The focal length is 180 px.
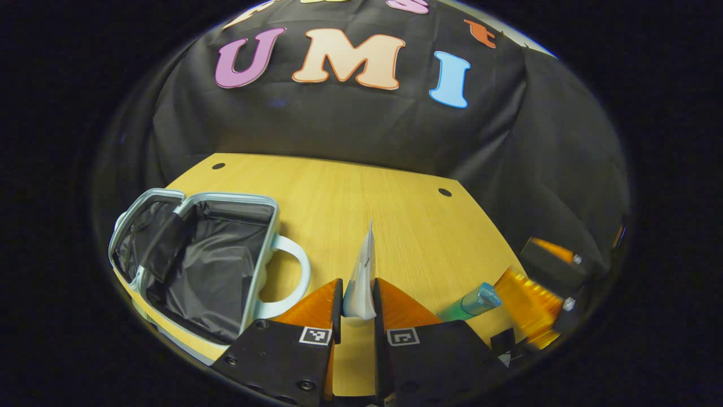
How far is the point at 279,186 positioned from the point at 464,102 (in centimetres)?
73.2

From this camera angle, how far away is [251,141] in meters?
0.55

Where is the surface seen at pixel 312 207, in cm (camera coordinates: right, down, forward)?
(-11.4, 0.2, 41.5)

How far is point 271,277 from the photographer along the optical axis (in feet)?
0.80

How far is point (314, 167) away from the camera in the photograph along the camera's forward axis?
588 millimetres

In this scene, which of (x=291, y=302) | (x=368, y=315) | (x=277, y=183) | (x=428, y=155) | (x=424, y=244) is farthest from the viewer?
(x=428, y=155)

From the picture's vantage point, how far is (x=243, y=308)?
0.598ft

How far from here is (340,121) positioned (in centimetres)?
55.0

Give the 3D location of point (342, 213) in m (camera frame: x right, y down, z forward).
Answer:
(-0.044, 0.017, 0.417)

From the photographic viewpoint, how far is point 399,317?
0.259 feet

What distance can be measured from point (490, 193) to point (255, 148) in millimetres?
1048

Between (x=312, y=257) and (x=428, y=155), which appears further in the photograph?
(x=428, y=155)

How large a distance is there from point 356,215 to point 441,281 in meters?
0.25

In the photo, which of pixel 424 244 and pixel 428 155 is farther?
pixel 428 155

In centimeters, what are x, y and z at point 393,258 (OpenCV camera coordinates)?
(6.3, 11.2, 32.7)

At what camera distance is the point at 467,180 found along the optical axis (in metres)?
0.73

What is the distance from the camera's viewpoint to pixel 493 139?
60.0 cm

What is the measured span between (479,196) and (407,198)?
1.608 ft

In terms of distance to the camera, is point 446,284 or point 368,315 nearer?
point 368,315

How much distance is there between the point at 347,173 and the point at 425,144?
324 mm

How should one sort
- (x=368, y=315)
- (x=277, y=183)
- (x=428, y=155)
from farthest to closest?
1. (x=428, y=155)
2. (x=277, y=183)
3. (x=368, y=315)

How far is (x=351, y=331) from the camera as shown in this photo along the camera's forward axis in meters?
0.19

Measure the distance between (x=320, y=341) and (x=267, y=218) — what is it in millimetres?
297
